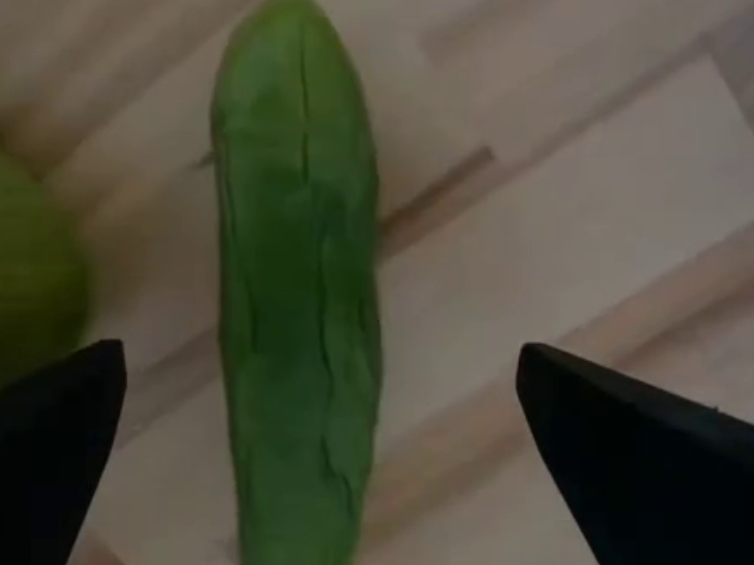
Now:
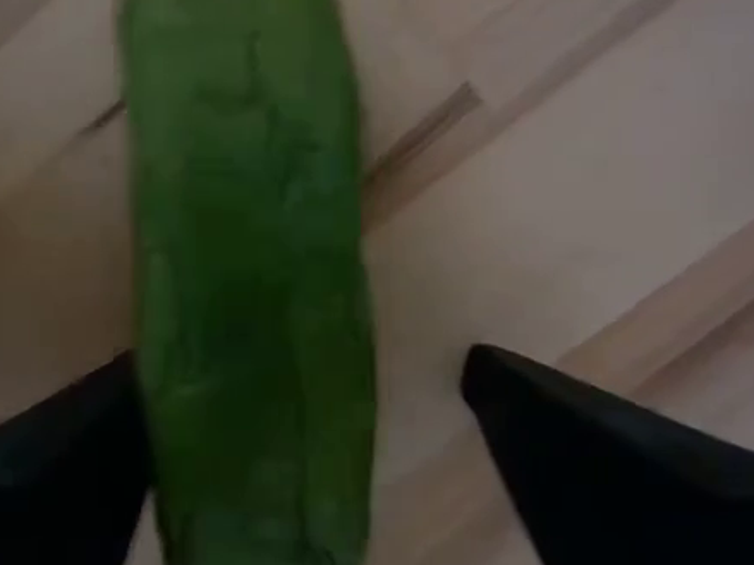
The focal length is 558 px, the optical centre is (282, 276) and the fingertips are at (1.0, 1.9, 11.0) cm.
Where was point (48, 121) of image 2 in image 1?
[169, 156]
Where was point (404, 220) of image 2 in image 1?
[428, 244]
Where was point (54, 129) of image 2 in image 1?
[171, 161]
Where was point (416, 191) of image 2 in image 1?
[440, 222]
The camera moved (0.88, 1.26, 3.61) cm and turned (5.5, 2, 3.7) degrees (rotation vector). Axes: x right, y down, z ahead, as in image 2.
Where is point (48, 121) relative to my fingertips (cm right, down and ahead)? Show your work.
In image 1: (169, 156)
Lens distortion: small
Without the rotation = (169, 156) rotated by (-5.5, -2, -3.7) degrees = (145, 218)
Shift in x = 145 − 48 = 97 px
Pixels from centre = 145 − 282 = -137 px
Depth = (focal length × move right − pixels from centre × move ahead) / shift = (558 × 0.88 − (-137) × 3.61) / 97 = (491.04 − (-494.57)) / 97 = 985.61 / 97 = 10.2 cm
Right of the camera = (x − centre x) × depth / focal length = (48 − 282) × 10.2 / 558 = -4.3 cm
Down from the camera = (y − centre y) × depth / focal length = (121 − 276) × 10.2 / 558 = -2.8 cm
From the fingertips = (right, down, depth) − fingertips = (-4.3, -2.8, 10.2) − (1.0, 1.9, 11.0) = (-5.3, -4.7, -0.8) cm
Between the fingers? no
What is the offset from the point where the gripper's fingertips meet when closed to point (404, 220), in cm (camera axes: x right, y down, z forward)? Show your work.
In image 1: (428, 244)
Lens distortion: small
Without the rotation = (428, 244) rotated by (-5.5, -2, -3.7) degrees = (407, 289)
Shift in y = 289 − 220 = 69 px
Pixels from centre = 289 − 276 = 13 px
Depth = (focal length × move down − pixels from centre × move ahead) / shift = (558 × 1.26 − 13 × 3.61) / 69 = (703.08 − 46.93) / 69 = 656.15 / 69 = 9.5 cm
Right of the camera = (x − centre x) × depth / focal length = (404 − 282) × 9.5 / 558 = 2.1 cm
Down from the camera = (y − centre y) × depth / focal length = (220 − 276) × 9.5 / 558 = -1.0 cm
From the fingertips = (right, down, depth) − fingertips = (2.1, -1.0, 9.5) − (1.0, 1.9, 11.0) = (1.1, -2.9, -1.5) cm
Between the fingers? no
